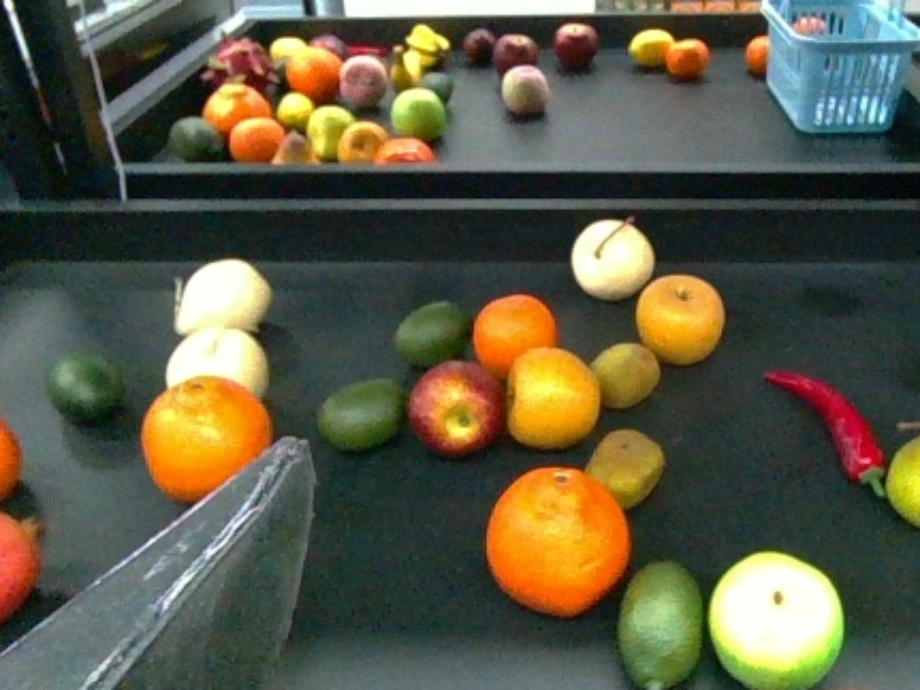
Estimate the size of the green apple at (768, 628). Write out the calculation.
Actual size ≈ 8.7 cm
Opposite edges: (727, 670), (822, 575)
Size in the image = √((822 − 727)² + (670 − 575)²) = 134 px
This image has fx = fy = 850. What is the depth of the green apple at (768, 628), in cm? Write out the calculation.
Depth = focal length × actual size ÷ size in the image = 850 × 8.7 ÷ 134 = 55.2 cm
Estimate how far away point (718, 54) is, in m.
1.74
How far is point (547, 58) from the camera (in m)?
1.74
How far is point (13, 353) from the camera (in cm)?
86.9
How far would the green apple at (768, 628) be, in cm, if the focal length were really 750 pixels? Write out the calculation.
Depth = focal length × actual size ÷ size in the image = 750 × 8.7 ÷ 134 = 48.7 cm
